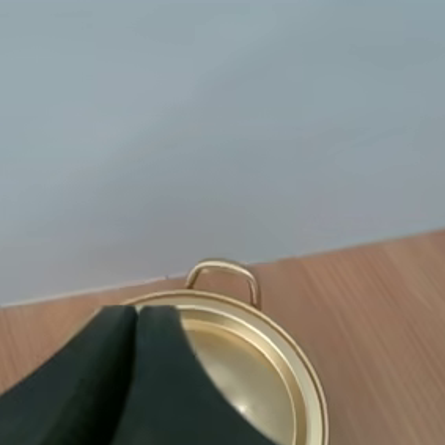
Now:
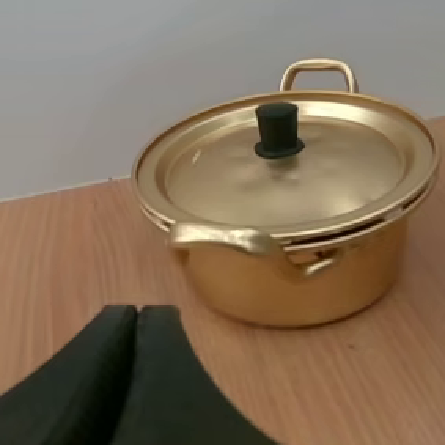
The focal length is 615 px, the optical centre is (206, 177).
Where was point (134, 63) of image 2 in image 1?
[34, 223]
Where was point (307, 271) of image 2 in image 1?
out of view
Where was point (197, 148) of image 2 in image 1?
hidden
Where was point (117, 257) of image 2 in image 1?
hidden
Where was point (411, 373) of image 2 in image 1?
out of view
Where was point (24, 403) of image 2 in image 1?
on the gripper
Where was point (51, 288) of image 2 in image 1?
out of view
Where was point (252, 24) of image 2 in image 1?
[161, 191]
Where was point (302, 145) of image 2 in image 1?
hidden
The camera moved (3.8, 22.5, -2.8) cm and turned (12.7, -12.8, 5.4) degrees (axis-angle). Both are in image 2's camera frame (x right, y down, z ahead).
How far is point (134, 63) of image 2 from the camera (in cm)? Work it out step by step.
Same point in image 1: (34, 223)
Lens distortion: small
Without the rotation = (34, 223) rotated by (-12.7, 12.8, -5.4) degrees = (183, 371)
Disparity in y = 371 − 63 = 308 px
Pixels from centre = 371 − 177 = 194 px
Depth = (focal length × move down − pixels from centre × move ahead) / disparity = (615 × 22.5 − 194 × (-2.8)) / 308 = (13837.5 − (-543.2)) / 308 = 14380.7 / 308 = 46.7 cm
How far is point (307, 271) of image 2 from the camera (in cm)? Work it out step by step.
Same point in image 1: out of view, so can't triangulate
Estimated depth ≈ 28.3 cm
